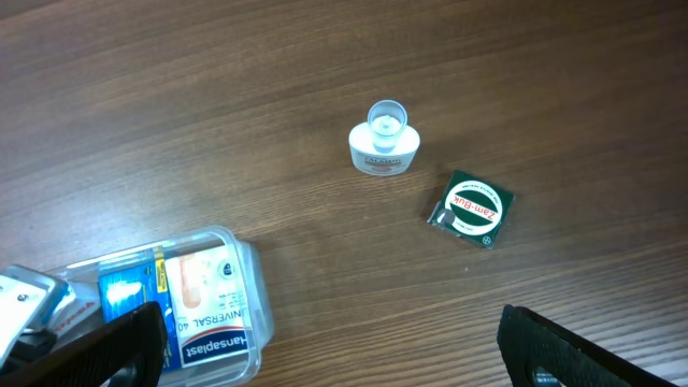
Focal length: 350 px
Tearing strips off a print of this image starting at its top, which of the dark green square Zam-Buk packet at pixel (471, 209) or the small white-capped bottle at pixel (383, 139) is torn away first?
the small white-capped bottle
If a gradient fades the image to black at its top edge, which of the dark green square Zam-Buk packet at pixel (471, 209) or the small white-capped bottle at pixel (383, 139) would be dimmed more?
the small white-capped bottle
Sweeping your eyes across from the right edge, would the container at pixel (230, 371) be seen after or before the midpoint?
after
